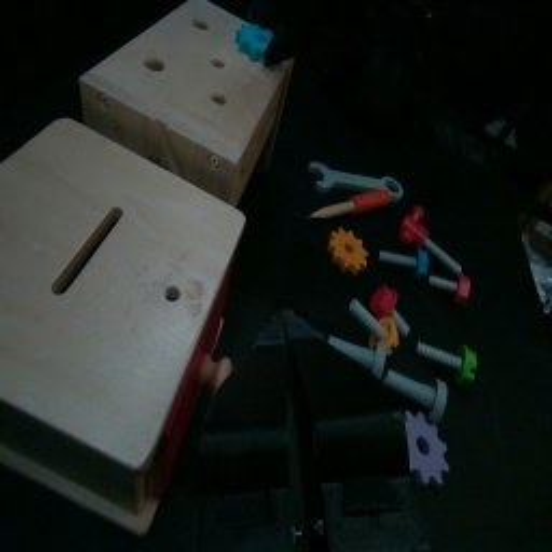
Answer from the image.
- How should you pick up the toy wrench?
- Grip across the middle of its handle.
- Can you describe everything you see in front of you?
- Two pale wooden pieces stand on the left, one with a slot and a small hole in its top and the other with several round holes. To the right, toy gears, bolts, a wrench and a screwdriver are scattered about in dim light. My dark gripper reaches in from the bottom.
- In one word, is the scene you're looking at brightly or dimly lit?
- Dimly
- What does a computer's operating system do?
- Manages its hardware and runs programs.
- Okay, point (80, 520) versus the blue gear near (251, 37): which one's closer to the camera? Return JSON.
- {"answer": "point (80, 520)"}
